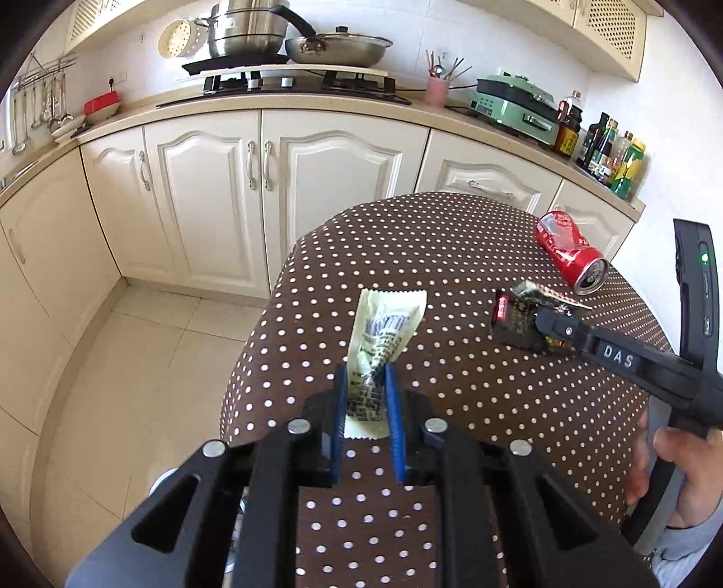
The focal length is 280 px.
(1) Need depth of the spot at pixel (x=176, y=162) from the camera. In cm, please.
Solution: 60.3
(2) Work out which of the spot at pixel (x=365, y=150) and the cream wrapper is closer to the camera.
Solution: cream wrapper
